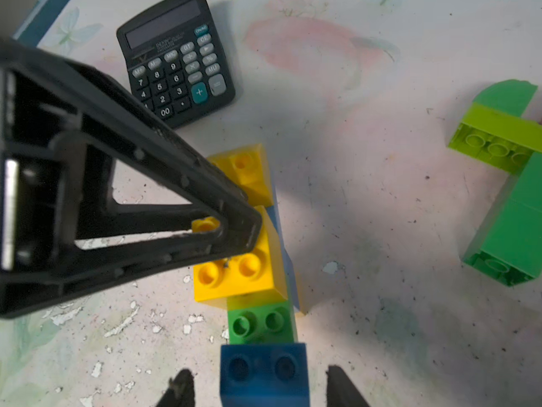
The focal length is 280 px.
Input: Would a student be correct in claiming the camera is closer to the black calculator than to the yellow brick at (244, 163)?
[A] yes
[B] no
Output: [B]
Input: Starting your eye at the black calculator in the image and moving it to the green brick at (261, 324), does your gaze move right or left?
[A] right
[B] left
Output: [A]
Input: A shout from the camera bounces off each object. Which of the black calculator or the yellow brick at (244, 163) sends its echo back quicker?
[A] the black calculator
[B] the yellow brick
Output: [B]
Input: Scanning the photo from top to bottom, which of the blue brick at (263, 372) or the black calculator would you reach last?
[A] the black calculator
[B] the blue brick
Output: [B]
Input: If this photo were flipped upside down, would the blue brick at (263, 372) appear above the yellow brick at (244, 163)?
[A] no
[B] yes
Output: [B]
Input: Which of the black calculator or the green brick at (261, 324) does not have the other one to its left, from the camera's view?
[A] the black calculator
[B] the green brick
Output: [A]
